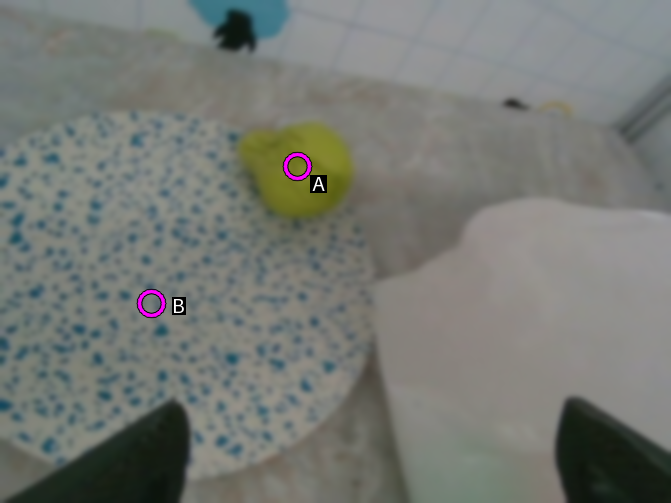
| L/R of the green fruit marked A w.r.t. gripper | Left. |
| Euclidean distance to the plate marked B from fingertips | 0.212 m. |
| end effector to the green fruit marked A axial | 0.220 m. |
